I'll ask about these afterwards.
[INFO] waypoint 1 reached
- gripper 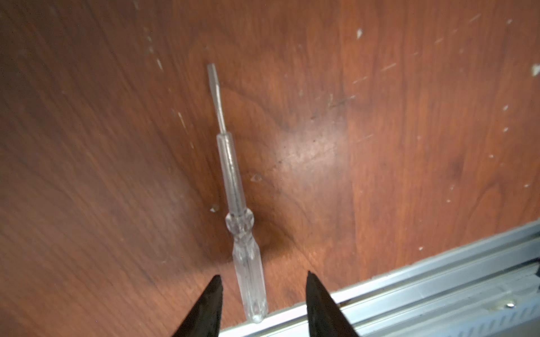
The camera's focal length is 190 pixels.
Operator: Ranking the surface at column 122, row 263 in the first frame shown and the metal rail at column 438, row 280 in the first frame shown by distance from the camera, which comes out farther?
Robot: metal rail at column 438, row 280 in the first frame shown
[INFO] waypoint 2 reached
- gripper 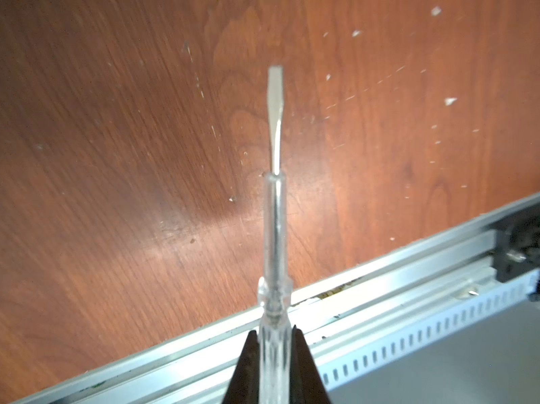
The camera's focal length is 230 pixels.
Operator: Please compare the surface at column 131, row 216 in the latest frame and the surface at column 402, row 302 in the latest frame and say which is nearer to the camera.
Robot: surface at column 131, row 216 in the latest frame
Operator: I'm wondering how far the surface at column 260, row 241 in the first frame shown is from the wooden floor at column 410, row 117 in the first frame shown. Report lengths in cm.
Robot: 9.8
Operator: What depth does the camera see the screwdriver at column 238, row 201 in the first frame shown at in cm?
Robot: 9.0
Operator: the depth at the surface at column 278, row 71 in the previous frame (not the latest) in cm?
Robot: 7.7
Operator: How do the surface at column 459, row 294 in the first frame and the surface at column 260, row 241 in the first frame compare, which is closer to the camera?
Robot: surface at column 260, row 241 in the first frame
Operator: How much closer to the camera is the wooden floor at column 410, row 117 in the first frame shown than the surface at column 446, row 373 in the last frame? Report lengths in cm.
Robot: 14.5
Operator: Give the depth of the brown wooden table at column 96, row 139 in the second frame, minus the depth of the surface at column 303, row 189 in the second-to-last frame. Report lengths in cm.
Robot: 3.1
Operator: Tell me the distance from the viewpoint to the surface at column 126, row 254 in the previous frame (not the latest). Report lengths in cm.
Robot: 9.8
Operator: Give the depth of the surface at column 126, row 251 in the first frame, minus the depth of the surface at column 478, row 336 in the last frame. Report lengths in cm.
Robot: -15.4
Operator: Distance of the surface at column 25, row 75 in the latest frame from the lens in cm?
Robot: 11.6
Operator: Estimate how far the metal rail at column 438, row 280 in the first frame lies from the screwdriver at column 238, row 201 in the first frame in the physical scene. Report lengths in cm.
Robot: 17.0
